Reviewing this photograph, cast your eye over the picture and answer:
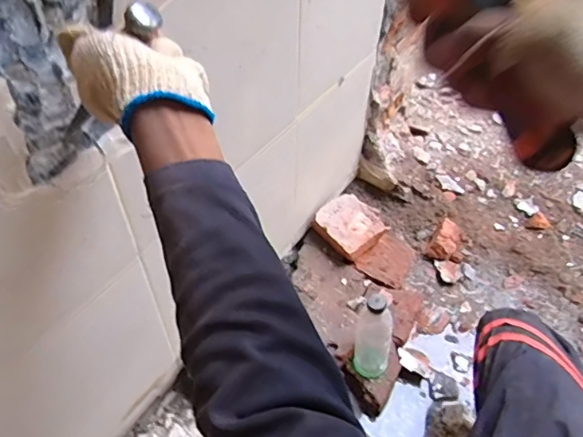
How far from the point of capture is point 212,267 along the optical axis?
0.988 feet

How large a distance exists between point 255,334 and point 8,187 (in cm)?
26.5

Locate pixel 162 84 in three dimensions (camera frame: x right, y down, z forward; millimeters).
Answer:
(-83, -86, 325)

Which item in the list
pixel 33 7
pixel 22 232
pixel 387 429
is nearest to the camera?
pixel 33 7

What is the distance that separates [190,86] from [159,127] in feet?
0.12

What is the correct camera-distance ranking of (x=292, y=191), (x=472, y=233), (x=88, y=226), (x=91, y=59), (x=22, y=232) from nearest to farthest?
(x=91, y=59) < (x=22, y=232) < (x=88, y=226) < (x=292, y=191) < (x=472, y=233)

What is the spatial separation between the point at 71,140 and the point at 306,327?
11.70 inches

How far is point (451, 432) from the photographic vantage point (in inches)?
32.76

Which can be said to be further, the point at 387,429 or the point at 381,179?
the point at 381,179

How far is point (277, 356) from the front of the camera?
0.960 feet

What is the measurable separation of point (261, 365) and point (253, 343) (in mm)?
15

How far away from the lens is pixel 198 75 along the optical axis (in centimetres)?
36.4

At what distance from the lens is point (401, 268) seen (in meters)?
1.01

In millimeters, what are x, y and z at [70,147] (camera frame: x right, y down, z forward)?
(-205, -65, 469)

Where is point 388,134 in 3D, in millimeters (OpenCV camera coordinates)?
(216, -188, 1120)

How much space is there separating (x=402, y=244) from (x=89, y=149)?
2.371ft

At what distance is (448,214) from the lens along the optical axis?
1.11 m

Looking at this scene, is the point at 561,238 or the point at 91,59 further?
the point at 561,238

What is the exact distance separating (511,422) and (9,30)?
2.164ft

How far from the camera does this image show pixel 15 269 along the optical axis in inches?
18.06

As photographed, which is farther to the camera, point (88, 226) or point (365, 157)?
point (365, 157)

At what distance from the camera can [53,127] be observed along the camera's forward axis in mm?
449

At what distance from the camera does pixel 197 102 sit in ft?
1.10
